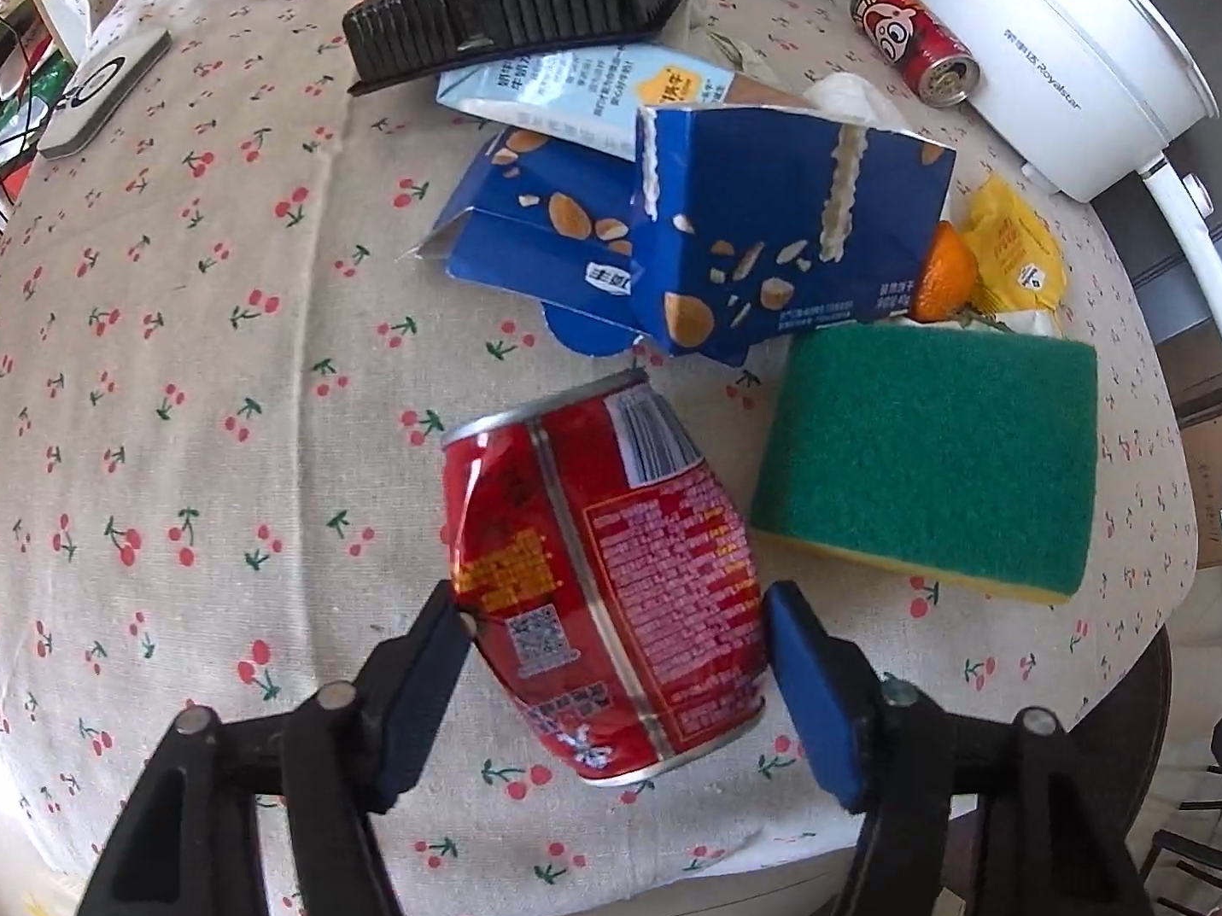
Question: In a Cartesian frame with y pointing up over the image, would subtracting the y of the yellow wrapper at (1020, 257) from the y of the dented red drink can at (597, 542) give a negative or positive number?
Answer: negative

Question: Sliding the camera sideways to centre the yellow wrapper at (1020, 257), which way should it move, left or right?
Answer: right

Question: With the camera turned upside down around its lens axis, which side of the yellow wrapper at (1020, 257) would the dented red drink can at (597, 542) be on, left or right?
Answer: right

